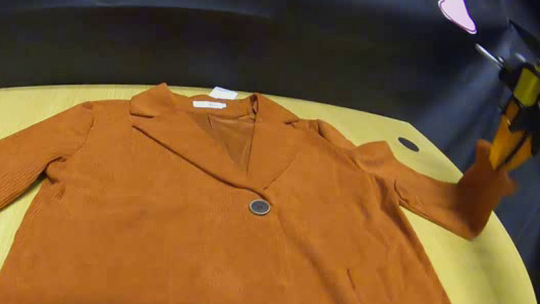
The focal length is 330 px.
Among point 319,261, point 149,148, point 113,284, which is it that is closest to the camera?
point 113,284

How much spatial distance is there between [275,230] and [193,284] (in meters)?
0.108

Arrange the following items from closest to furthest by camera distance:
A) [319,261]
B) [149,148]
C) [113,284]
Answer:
[113,284], [319,261], [149,148]

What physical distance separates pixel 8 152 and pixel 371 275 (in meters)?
0.427

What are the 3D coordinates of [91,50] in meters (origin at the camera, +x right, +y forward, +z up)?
(-0.271, 0.467, 0.208)

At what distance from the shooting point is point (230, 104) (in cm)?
55.8

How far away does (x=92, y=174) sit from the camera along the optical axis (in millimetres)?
302

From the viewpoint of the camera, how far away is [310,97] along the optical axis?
66.8cm

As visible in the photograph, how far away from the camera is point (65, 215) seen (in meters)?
0.241

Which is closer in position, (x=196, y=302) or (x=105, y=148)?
(x=196, y=302)

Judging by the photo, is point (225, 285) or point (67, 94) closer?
point (225, 285)

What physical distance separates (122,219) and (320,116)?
457 mm

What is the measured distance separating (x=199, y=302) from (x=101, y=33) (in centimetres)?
47.4

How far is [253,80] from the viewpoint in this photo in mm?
607

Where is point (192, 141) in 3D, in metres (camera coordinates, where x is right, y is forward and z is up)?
(-0.099, 0.413, 0.016)

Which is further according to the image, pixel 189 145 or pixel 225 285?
pixel 189 145

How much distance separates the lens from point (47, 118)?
0.391 meters

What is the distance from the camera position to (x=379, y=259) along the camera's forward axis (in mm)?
320

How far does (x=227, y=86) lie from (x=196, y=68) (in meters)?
0.071

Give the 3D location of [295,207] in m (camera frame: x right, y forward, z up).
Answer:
(0.029, 0.348, -0.064)

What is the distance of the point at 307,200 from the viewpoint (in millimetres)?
366

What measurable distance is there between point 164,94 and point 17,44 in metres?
0.273

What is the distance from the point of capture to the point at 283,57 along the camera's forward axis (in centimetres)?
59.0
